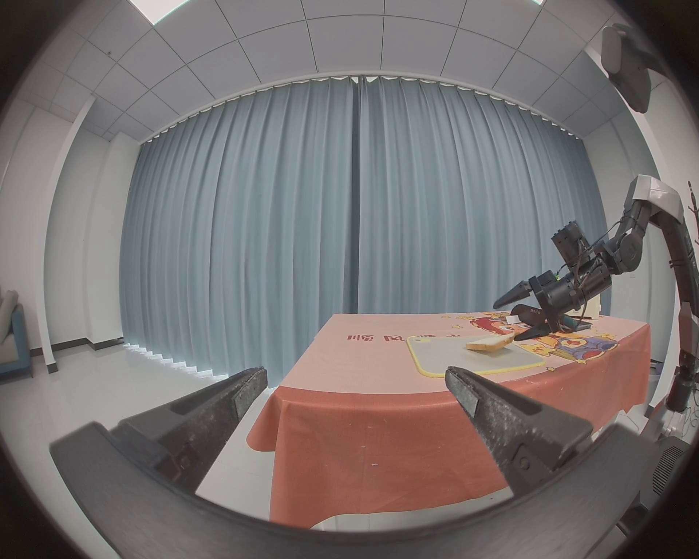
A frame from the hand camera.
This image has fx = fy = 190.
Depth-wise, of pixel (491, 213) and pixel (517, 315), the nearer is pixel (517, 315).
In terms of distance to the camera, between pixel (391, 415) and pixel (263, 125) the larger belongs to pixel (263, 125).
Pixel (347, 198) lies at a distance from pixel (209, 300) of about 1.4 m.
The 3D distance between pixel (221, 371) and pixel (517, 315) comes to 2.0 m.
